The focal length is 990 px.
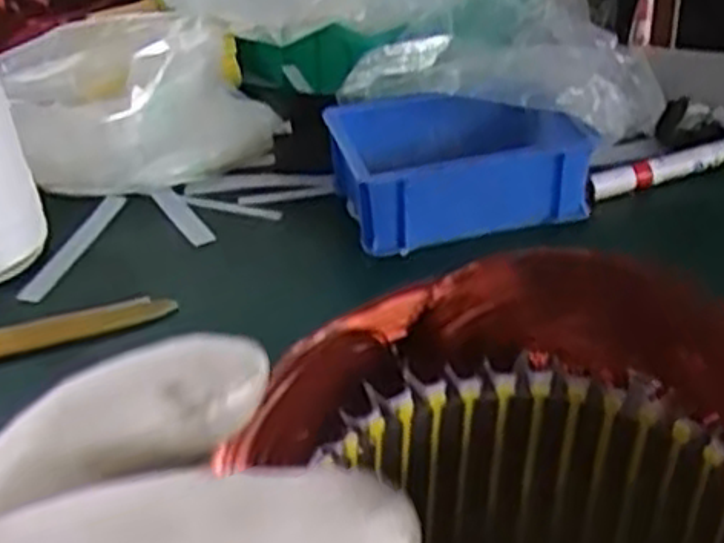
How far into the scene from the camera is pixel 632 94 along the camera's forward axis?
1.888 feet

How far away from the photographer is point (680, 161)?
2.059ft

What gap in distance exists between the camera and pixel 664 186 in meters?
0.627

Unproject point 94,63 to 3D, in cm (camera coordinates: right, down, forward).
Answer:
(-18.4, -14.3, 69.0)

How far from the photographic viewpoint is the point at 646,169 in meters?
0.614

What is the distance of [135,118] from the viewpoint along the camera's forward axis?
23.25 inches

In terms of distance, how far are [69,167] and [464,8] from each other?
282 mm

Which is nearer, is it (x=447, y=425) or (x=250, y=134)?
(x=447, y=425)

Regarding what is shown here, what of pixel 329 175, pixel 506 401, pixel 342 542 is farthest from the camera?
pixel 329 175

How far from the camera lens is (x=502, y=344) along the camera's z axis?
24.5 centimetres

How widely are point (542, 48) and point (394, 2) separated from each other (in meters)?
0.119

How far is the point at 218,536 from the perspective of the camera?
0.401ft

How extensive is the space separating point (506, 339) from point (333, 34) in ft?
1.475

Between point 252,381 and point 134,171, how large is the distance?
0.489m

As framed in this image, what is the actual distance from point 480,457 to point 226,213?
1.309 ft

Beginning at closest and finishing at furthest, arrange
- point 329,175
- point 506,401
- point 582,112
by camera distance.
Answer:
point 506,401, point 582,112, point 329,175

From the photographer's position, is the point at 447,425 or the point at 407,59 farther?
the point at 407,59

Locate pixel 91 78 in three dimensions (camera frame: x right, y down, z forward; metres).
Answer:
(-0.188, -0.134, 0.694)

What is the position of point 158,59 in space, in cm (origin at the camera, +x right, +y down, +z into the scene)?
(-12.8, -13.4, 62.9)

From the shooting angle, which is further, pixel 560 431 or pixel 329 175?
pixel 329 175

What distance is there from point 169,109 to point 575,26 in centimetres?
26.2

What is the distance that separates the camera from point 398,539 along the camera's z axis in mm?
125

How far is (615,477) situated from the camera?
0.846 ft
